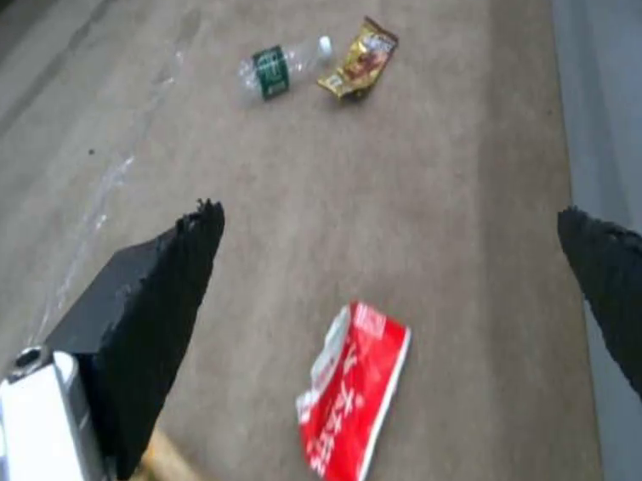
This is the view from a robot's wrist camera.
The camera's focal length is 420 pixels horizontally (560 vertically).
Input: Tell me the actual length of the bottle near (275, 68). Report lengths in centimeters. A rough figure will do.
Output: 18
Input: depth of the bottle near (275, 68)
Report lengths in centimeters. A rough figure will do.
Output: 75
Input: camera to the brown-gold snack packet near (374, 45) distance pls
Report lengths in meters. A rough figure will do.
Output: 0.82
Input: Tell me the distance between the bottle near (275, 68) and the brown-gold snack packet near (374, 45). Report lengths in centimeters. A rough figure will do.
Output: 20
